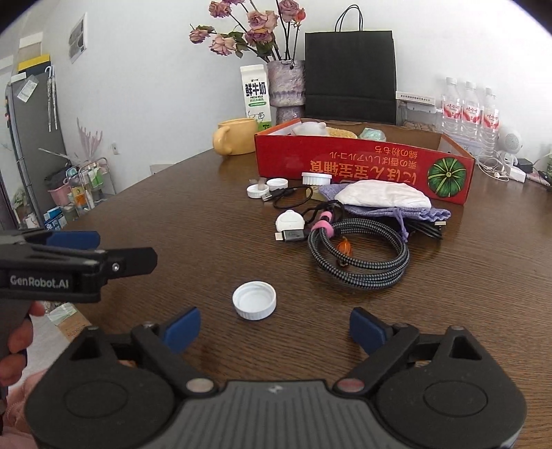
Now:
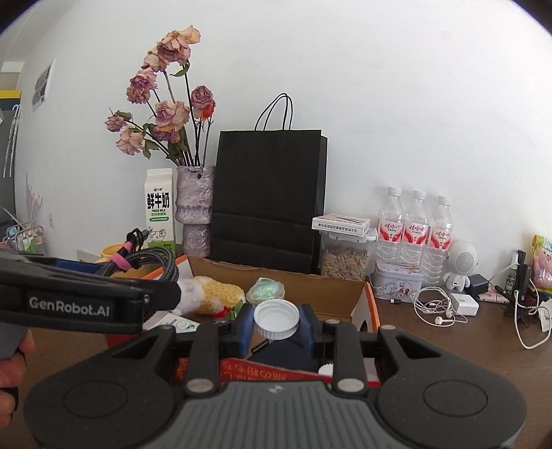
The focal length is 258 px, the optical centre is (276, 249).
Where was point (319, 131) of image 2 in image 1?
[390, 31]
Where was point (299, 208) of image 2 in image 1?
[380, 87]
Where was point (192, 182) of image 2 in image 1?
[285, 73]
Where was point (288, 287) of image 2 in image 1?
[387, 134]
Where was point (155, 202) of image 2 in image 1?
[253, 90]
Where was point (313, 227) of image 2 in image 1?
[396, 97]
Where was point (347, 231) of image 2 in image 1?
[422, 100]
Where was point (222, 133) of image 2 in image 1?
[306, 34]
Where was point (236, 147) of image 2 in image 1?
[321, 44]
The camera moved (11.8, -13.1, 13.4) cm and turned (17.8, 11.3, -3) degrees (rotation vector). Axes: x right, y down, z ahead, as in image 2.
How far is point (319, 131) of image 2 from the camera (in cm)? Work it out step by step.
In image 1: (390, 31)
Lens distortion: too large to triangulate
Depth by eye ≈ 47.0 cm
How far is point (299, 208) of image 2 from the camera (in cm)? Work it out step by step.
In image 1: (380, 87)
Lens distortion: too large to triangulate
Depth by eye ≈ 53.0 cm
